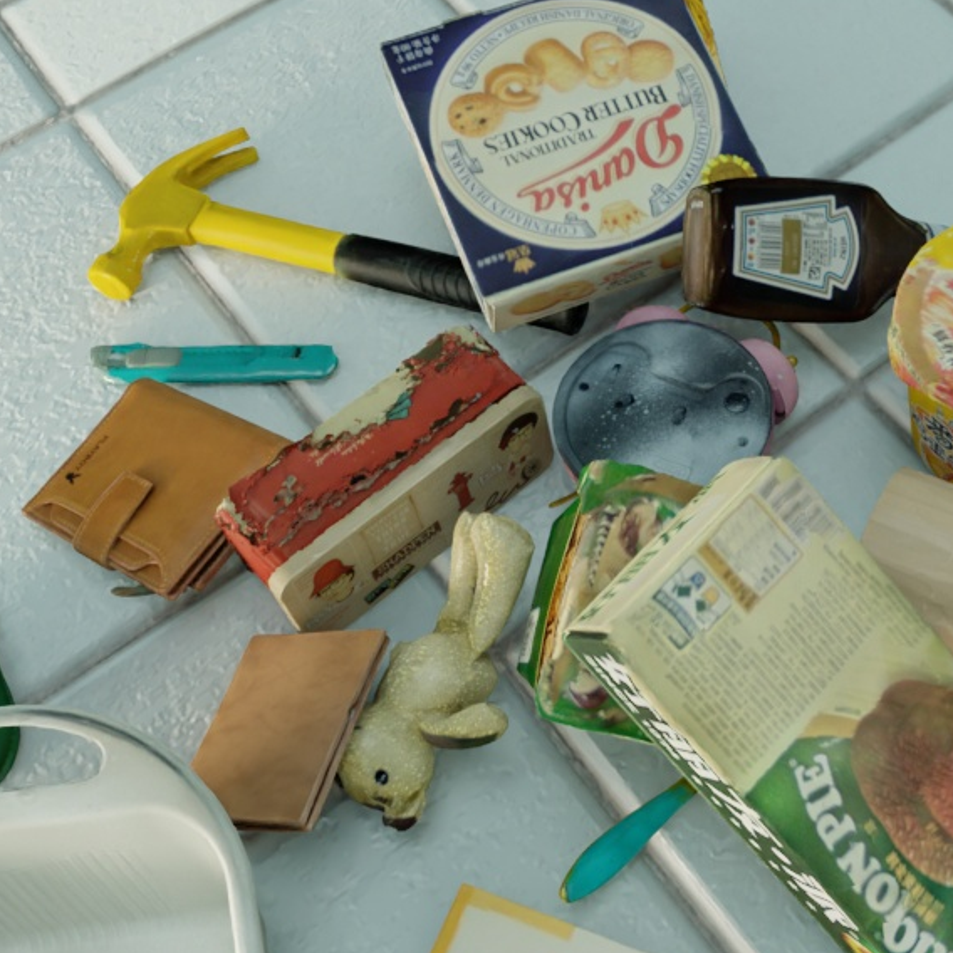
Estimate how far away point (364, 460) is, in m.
0.77
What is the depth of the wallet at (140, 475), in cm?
83.5
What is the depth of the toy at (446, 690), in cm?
75.1
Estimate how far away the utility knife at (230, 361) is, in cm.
90.2
